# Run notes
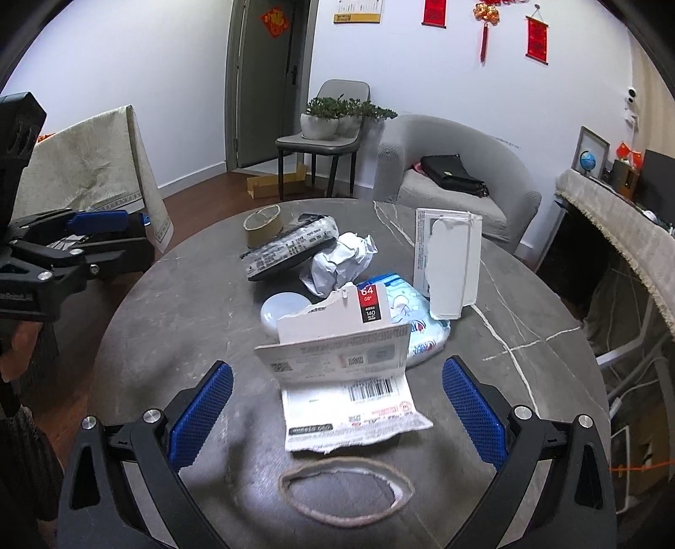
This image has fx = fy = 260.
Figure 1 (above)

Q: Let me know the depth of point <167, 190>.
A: 1640 millimeters.
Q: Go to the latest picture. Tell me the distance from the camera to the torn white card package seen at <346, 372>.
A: 134 millimeters.
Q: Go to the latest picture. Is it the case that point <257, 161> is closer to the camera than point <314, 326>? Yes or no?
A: No.
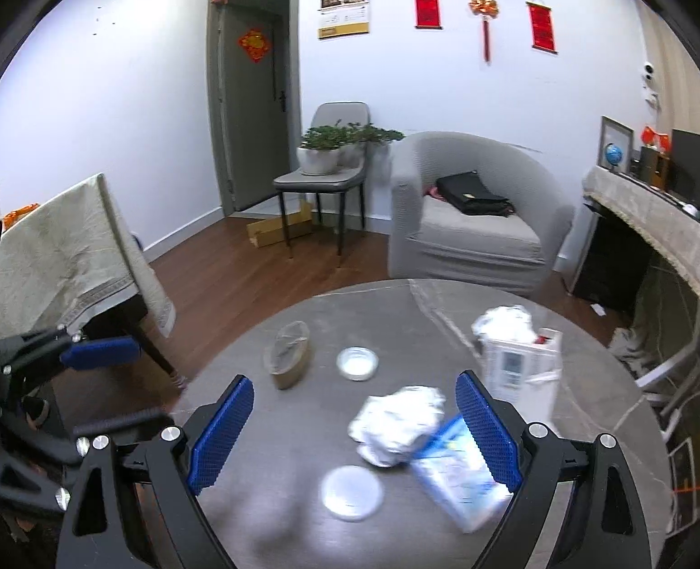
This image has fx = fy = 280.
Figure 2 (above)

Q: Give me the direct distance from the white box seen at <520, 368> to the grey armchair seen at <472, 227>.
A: 856 millimeters.
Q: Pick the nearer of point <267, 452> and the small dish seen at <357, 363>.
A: Point <267, 452>.
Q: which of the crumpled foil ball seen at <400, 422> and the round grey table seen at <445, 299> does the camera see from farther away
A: The round grey table.
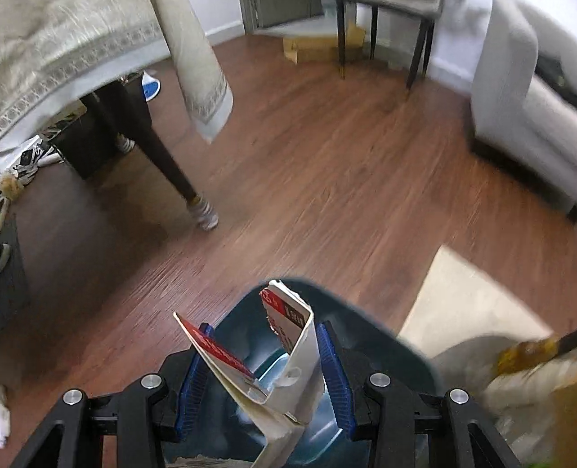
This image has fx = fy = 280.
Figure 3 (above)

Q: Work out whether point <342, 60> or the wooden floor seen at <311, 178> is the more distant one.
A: Point <342, 60>.
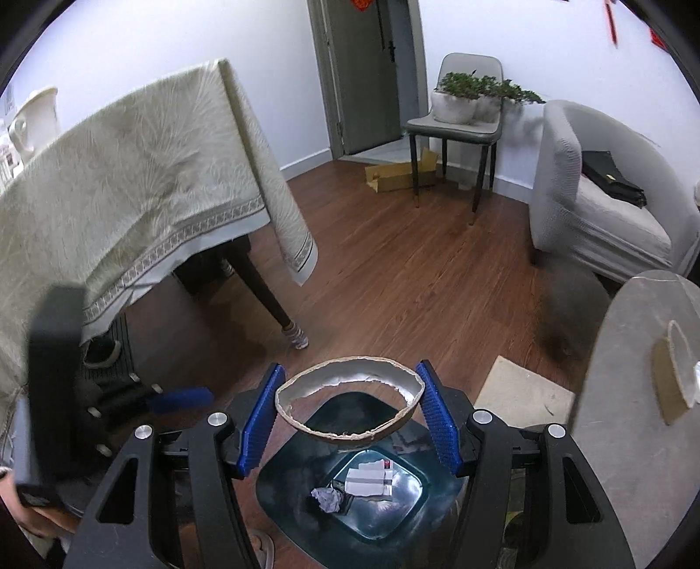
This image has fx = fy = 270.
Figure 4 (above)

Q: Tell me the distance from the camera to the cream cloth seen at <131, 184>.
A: 245 millimeters.
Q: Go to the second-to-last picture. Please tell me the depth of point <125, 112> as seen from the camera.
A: 356 millimeters.
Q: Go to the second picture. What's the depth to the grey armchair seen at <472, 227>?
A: 900 millimeters.
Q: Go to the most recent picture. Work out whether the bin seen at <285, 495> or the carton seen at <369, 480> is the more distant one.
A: The carton.
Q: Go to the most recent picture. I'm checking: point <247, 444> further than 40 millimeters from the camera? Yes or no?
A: Yes.
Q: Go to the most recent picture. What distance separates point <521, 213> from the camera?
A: 1153 millimeters.
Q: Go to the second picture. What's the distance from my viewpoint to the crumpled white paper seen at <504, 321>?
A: 223 millimeters.
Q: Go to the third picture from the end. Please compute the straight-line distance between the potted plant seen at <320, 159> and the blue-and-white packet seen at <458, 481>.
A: 1363 millimeters.
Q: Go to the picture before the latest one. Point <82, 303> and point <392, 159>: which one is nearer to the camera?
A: Point <82, 303>.
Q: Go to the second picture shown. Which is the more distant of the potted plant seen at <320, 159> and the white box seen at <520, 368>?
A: The potted plant.
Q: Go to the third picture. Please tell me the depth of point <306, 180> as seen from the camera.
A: 723 millimeters.
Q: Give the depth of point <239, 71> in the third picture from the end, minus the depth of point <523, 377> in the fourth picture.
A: 1116 millimeters.
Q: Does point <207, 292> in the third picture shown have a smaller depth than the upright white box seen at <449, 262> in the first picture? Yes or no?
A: No.
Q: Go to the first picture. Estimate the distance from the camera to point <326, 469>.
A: 107 millimeters.
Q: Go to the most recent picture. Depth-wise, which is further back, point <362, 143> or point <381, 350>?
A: Point <362, 143>.
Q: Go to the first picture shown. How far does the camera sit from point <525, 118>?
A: 936 millimeters.
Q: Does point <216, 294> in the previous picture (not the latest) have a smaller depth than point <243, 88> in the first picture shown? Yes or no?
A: Yes.
